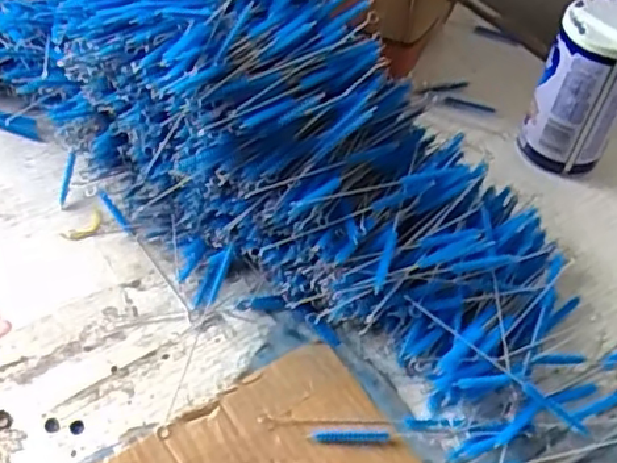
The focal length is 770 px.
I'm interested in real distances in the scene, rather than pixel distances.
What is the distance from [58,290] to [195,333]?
0.321 feet

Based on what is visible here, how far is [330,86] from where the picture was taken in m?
0.500

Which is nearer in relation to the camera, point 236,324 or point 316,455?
point 316,455

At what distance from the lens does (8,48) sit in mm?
567

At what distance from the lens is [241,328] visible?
0.501 metres

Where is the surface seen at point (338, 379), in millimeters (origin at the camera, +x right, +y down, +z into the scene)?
(18, 90, 477)

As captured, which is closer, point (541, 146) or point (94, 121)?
point (94, 121)

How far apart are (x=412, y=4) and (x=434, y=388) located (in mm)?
302

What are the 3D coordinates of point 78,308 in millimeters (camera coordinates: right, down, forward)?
(-151, 51, 499)

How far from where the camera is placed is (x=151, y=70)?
0.469 meters

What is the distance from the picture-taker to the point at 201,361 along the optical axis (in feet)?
1.588

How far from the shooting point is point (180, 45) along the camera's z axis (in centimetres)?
46.5

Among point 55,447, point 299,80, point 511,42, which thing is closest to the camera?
point 55,447

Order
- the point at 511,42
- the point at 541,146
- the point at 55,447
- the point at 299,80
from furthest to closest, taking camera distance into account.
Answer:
the point at 511,42, the point at 541,146, the point at 299,80, the point at 55,447

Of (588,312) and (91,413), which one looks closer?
(91,413)

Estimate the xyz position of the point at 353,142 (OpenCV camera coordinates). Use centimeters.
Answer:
(2.9, -5.7, 50.1)

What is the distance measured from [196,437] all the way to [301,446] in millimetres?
60

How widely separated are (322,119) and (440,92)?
0.673 feet

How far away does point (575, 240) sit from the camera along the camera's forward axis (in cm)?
58.0

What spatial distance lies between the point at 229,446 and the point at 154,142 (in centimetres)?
18.9

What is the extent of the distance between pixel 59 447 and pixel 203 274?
14.1cm

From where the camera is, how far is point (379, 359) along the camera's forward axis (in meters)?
0.493

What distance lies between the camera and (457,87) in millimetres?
675
